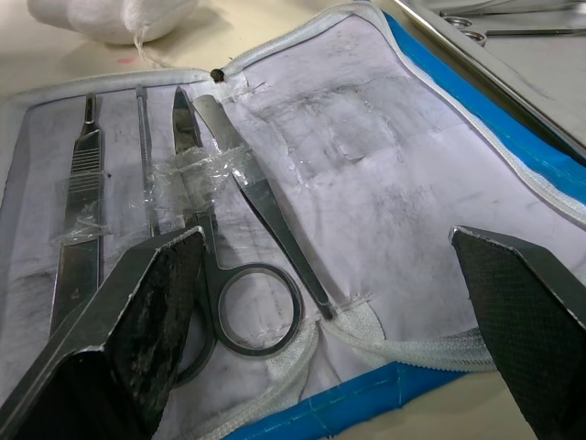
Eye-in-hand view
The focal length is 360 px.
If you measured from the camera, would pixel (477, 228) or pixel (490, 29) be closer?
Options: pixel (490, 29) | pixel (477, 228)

pixel (477, 228)

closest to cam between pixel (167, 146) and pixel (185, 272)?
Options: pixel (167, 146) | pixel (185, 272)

pixel (185, 272)

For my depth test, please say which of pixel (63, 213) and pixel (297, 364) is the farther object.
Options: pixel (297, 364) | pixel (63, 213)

pixel (63, 213)

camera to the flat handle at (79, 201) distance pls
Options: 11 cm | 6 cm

11 cm

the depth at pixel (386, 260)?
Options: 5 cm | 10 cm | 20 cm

10 cm

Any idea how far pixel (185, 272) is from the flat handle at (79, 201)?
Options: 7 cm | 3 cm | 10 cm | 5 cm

5 cm

